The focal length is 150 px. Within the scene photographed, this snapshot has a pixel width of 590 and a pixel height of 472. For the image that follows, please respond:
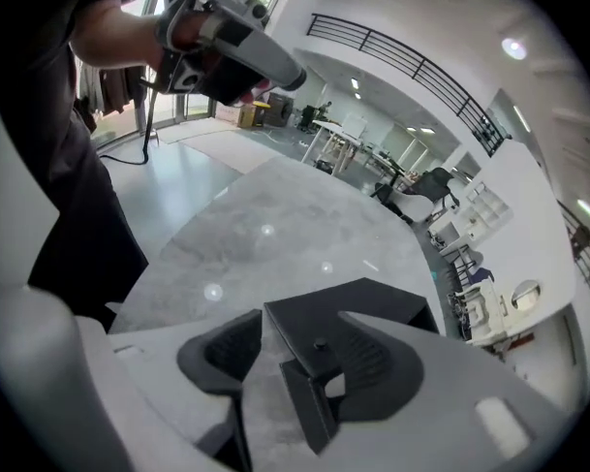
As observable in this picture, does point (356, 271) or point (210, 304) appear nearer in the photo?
point (210, 304)

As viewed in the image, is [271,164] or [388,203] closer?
[271,164]

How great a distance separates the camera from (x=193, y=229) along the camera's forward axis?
22.0 cm

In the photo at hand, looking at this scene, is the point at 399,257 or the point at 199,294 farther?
the point at 399,257

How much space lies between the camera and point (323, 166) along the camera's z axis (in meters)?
2.196

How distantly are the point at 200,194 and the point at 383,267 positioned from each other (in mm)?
1465

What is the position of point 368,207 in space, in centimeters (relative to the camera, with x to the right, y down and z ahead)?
(26.3, -10.2, 48.3)

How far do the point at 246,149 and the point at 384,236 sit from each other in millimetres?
2256

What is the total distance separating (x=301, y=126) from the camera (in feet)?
13.994

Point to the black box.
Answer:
(360, 305)

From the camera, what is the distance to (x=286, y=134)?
3217 millimetres

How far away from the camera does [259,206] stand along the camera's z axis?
0.302 m

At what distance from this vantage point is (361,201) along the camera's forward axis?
0.495m

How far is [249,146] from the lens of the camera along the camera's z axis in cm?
204.8

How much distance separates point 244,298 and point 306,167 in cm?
48.1

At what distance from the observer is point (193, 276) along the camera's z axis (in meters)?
0.179

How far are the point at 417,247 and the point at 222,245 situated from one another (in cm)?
63.6

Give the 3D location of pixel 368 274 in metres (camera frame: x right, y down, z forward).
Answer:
(0.162, 0.085, 0.294)
